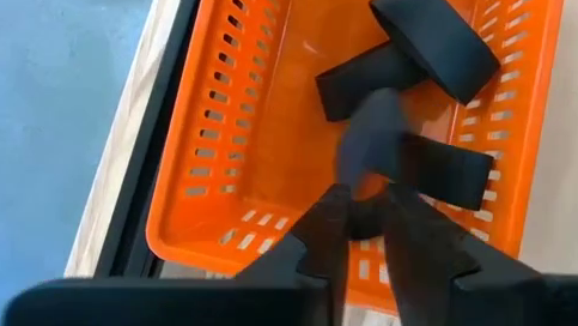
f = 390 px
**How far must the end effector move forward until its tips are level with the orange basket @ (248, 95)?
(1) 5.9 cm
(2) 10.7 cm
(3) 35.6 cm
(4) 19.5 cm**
1

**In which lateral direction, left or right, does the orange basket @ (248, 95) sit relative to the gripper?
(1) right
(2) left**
2

